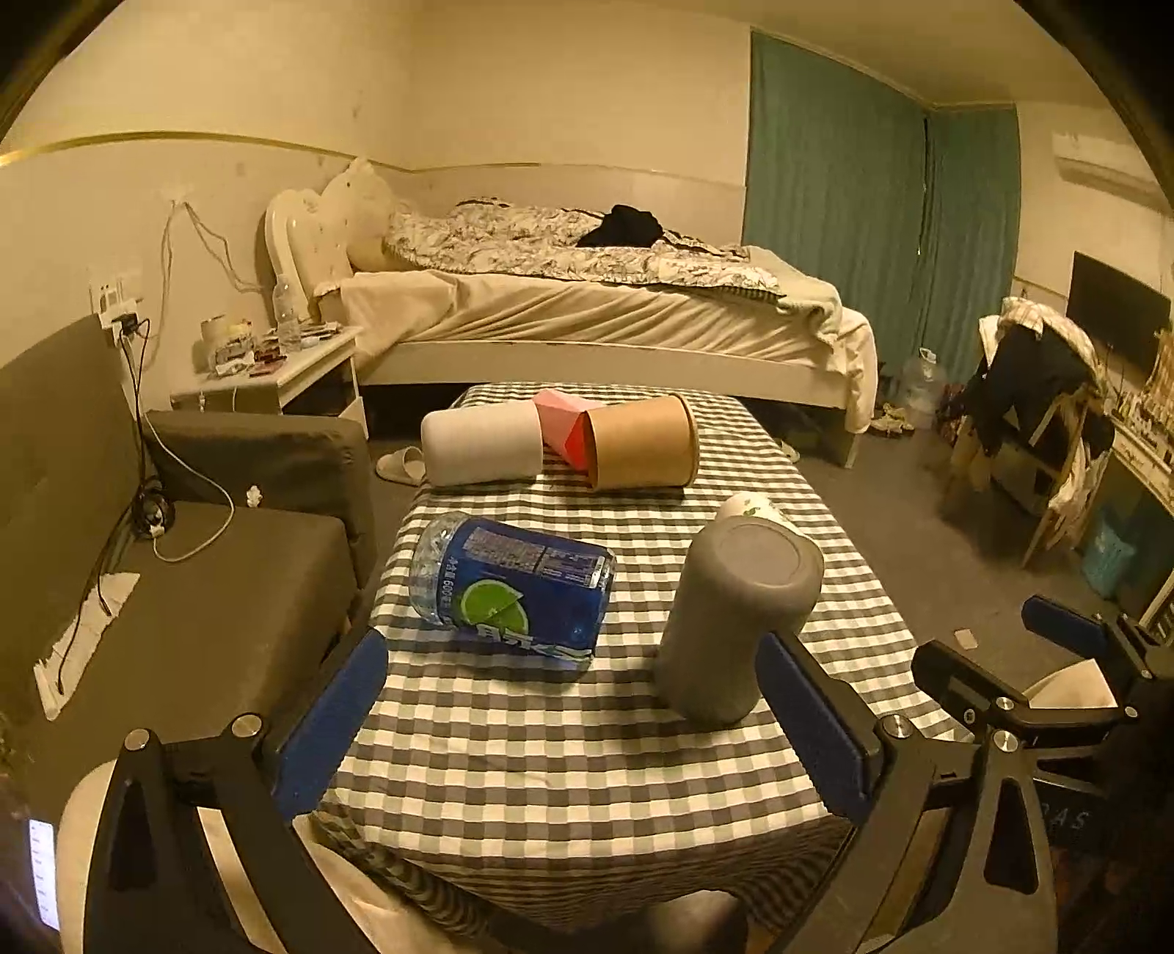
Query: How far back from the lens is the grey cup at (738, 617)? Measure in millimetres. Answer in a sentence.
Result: The range from the camera to the grey cup at (738, 617) is 179 mm.
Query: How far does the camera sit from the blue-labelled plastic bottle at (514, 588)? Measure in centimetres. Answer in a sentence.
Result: Looking through the camera, the blue-labelled plastic bottle at (514, 588) is about 23 cm away.
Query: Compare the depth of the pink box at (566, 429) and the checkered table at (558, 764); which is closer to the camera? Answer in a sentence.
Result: Of the pink box at (566, 429) and the checkered table at (558, 764), the shallower in depth is the checkered table.
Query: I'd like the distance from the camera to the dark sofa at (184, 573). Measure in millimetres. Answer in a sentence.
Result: From the lens, the dark sofa at (184, 573) is about 524 mm away.
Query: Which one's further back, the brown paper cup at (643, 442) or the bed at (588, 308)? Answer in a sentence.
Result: Ranking the brown paper cup at (643, 442) and the bed at (588, 308) by depth, the farther comes out as the bed.
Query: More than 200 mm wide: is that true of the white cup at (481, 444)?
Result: Nope
